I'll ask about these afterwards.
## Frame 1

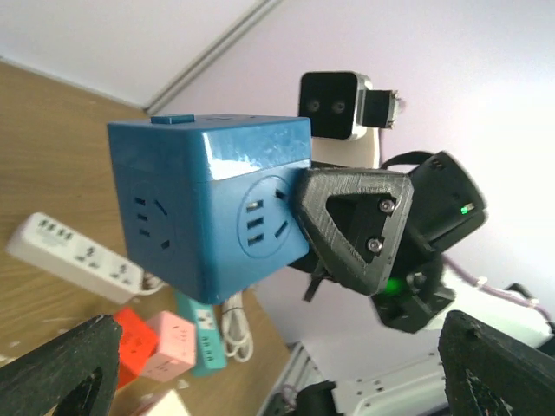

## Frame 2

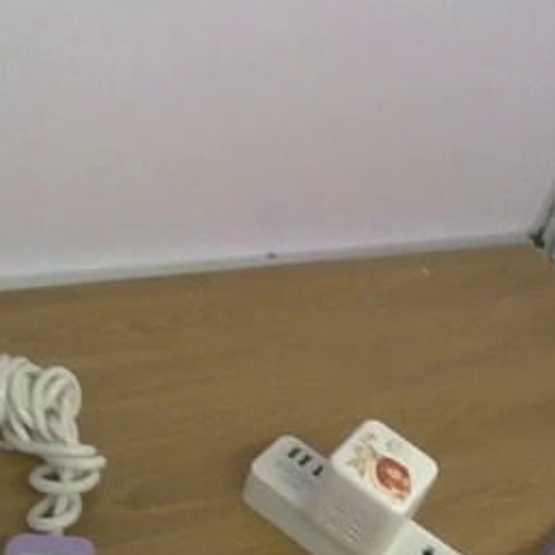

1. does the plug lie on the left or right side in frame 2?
Right
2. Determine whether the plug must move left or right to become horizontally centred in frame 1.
Right
